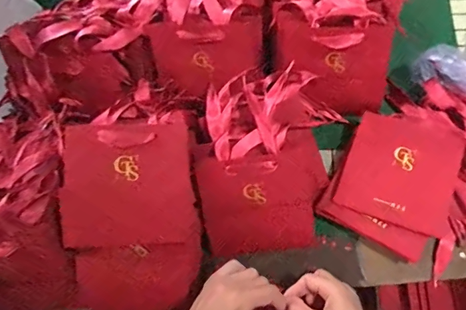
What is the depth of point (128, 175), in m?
0.455
